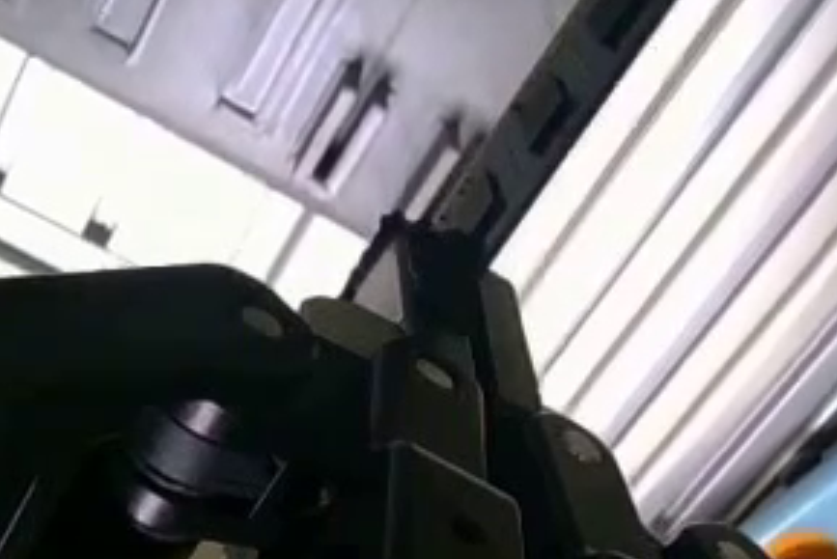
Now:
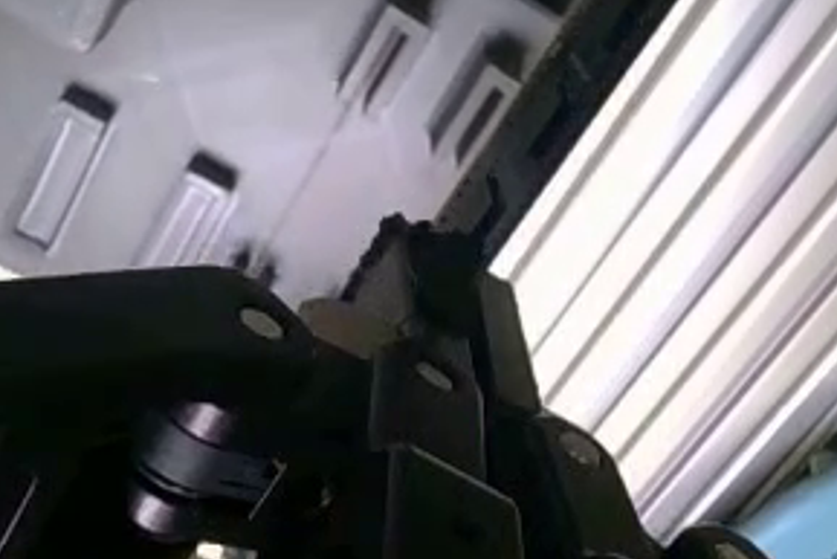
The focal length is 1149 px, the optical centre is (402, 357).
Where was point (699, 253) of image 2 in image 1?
out of view
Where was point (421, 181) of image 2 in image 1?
out of view
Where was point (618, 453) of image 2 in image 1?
[771, 310]
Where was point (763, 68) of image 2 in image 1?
out of view
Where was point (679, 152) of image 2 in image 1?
out of view
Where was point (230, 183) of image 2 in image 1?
out of view
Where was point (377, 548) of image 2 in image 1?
on the gripper
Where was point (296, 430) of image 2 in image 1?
on the gripper
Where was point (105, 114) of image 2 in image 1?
out of view
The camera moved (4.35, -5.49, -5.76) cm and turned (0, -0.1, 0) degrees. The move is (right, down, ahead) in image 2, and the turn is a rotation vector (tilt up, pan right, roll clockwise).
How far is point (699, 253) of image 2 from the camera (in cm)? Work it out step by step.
Same point in image 1: out of view, so can't triangulate
Estimated depth ~ 41.6 cm
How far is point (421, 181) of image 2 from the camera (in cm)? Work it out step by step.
Same point in image 1: out of view, so can't triangulate
Estimated depth ~ 39.8 cm
